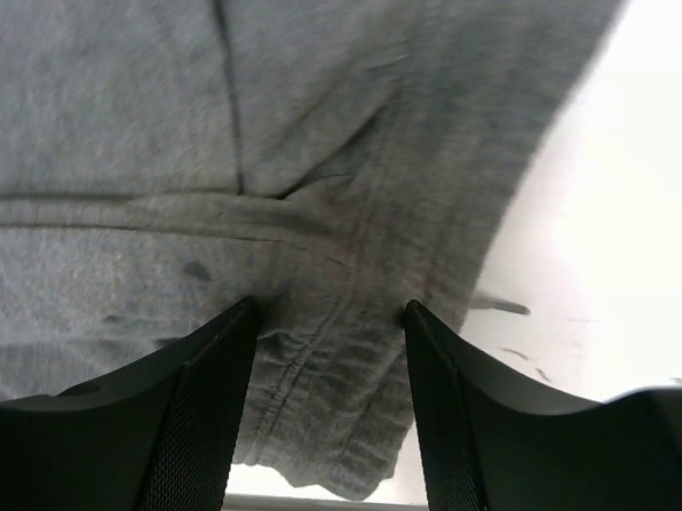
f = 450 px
Tell me if the surface at <1, 138> is beyond 26cm from the camera. (Y/N)
Answer:
N
Need depth of the surface at <546, 158> from the camera.
Answer:
15.8cm
Depth to the surface at <101, 407>, please.
Answer:
6.1cm
what depth is the surface at <97, 1> at
Answer:
12.5cm
distance from the surface at <101, 407> to the surface at <439, 213>?
Answer:
11.6cm
What's the camera depth reading for the surface at <439, 213>?
Answer:
14.9cm
